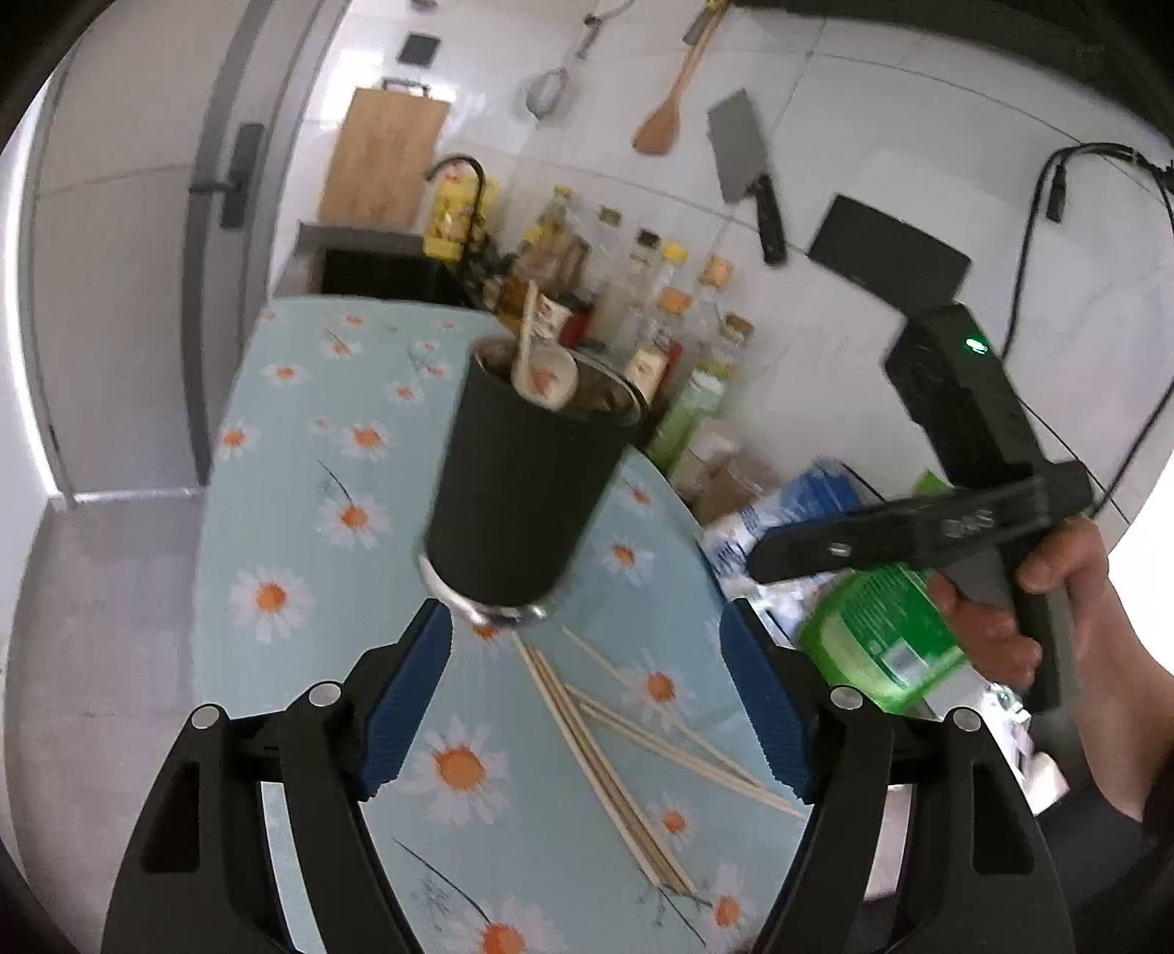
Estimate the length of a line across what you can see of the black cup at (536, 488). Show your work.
Actual span ≈ 9.3 cm
Endpoints: (442, 465), (597, 503)
Span in pixels = √((597 - 442)² + (503 - 465)²) = 160 px
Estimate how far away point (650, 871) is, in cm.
19.1
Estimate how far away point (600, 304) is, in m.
0.61
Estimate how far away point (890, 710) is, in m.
0.32
